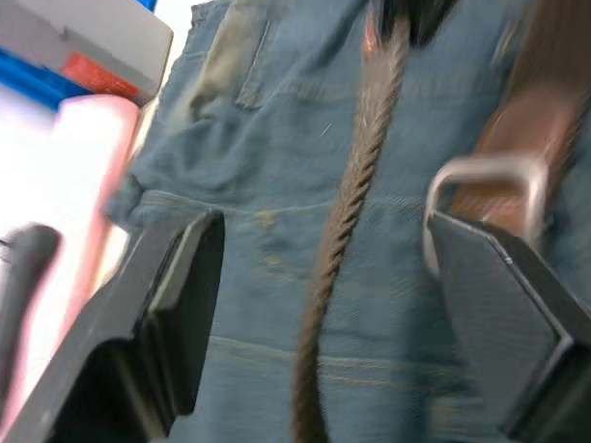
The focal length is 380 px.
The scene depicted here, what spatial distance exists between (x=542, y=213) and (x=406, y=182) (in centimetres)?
6.1

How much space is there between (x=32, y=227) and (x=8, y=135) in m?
0.163

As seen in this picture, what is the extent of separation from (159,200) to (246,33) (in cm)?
15.8

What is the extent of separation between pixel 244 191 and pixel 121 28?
0.328m

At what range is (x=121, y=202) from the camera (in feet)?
1.351

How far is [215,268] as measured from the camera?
85 mm

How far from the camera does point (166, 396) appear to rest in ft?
0.210

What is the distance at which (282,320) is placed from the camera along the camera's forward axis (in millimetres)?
198

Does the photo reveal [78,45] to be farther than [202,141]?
Yes

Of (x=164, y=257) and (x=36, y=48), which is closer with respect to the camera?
(x=164, y=257)

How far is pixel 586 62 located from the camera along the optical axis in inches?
5.04

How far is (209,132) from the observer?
299mm

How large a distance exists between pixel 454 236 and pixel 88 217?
1.413 feet

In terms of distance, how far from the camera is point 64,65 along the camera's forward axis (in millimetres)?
455

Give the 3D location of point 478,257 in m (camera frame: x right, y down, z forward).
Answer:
(0.037, 0.007, 0.077)

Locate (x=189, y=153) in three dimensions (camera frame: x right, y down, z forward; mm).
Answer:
(-83, -53, 297)

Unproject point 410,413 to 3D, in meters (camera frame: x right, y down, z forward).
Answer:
(0.042, 0.070, 0.138)

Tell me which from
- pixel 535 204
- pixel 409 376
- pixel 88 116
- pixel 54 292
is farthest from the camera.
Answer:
pixel 88 116

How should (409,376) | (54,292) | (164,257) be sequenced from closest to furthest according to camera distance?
(164,257) → (409,376) → (54,292)

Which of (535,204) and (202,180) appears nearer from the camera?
(535,204)

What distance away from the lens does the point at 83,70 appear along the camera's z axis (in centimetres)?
46.2

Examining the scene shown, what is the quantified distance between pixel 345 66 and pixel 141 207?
0.199m

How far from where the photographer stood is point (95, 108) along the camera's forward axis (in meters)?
0.478
